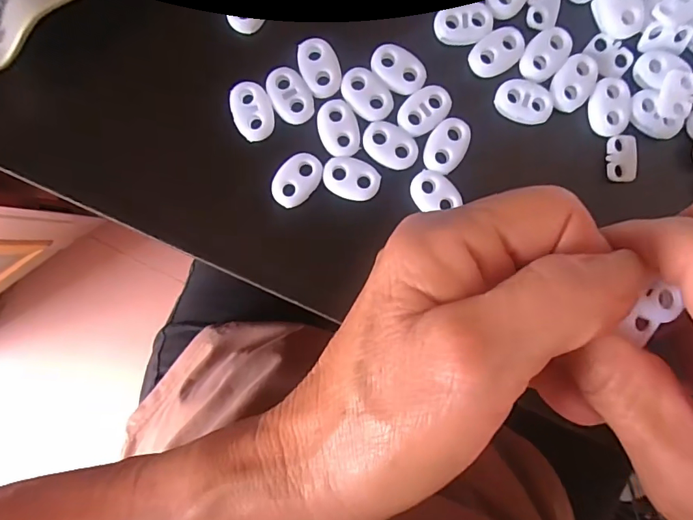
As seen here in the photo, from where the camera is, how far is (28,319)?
3.348 ft

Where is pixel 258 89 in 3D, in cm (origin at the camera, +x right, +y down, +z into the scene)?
(-3.4, -6.6, 18.1)

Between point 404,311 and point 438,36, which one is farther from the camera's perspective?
point 438,36

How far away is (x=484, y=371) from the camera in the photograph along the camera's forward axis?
103 mm

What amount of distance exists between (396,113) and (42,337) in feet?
3.790

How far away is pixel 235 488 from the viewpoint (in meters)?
0.127

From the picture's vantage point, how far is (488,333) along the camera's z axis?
105 mm

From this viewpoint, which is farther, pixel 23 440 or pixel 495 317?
pixel 23 440

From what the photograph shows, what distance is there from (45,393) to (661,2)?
1.329 meters

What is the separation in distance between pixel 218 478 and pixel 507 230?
10.4 centimetres

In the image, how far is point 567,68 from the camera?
184 millimetres

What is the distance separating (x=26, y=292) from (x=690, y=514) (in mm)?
1151

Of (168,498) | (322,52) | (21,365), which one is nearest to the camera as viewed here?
(168,498)

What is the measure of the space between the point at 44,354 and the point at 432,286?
4.019ft

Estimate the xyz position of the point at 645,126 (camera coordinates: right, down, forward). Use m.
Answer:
(0.119, -0.053, 0.186)

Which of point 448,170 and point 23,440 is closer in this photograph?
point 448,170

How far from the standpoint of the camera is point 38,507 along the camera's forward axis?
14.8 cm

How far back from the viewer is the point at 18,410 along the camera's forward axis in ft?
3.580

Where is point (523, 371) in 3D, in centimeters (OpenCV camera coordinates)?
(4.0, 2.5, 10.5)

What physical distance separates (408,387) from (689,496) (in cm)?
7.5

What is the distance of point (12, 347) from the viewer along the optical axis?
1.031m

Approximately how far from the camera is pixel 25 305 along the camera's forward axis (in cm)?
99.7

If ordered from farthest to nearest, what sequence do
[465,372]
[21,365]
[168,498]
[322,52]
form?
1. [21,365]
2. [322,52]
3. [168,498]
4. [465,372]
